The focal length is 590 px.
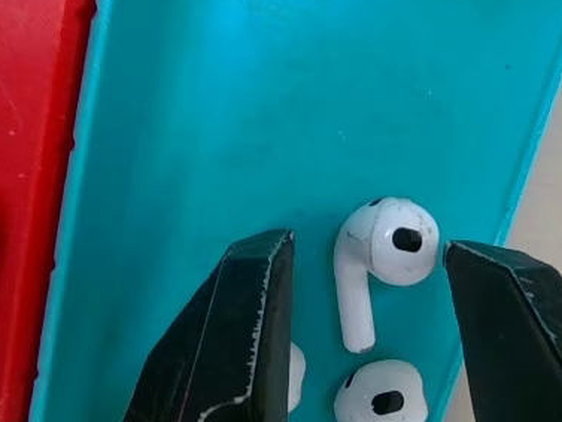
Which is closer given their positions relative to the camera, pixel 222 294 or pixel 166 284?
pixel 222 294

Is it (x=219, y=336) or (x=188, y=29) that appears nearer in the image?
(x=219, y=336)

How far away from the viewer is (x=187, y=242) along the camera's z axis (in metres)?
0.111

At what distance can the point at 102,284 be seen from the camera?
104mm

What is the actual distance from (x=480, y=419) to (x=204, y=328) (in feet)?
0.155

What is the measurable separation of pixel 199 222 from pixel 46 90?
1.33 inches

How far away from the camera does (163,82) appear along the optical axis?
10.3cm

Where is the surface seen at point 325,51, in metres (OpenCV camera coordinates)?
(0.008, -0.029, 0.106)

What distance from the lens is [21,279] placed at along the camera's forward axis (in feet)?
0.321

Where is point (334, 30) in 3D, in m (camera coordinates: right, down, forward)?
(0.010, -0.033, 0.106)

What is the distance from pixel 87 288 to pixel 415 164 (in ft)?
0.205

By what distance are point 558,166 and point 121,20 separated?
88 mm

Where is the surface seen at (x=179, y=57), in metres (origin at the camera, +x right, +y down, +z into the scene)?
(-0.017, -0.027, 0.104)

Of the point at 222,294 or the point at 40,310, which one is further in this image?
the point at 40,310

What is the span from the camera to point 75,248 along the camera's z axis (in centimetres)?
9.4

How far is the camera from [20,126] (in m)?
0.099

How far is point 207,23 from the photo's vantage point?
0.104m

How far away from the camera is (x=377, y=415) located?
0.371ft

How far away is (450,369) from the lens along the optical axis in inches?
4.82
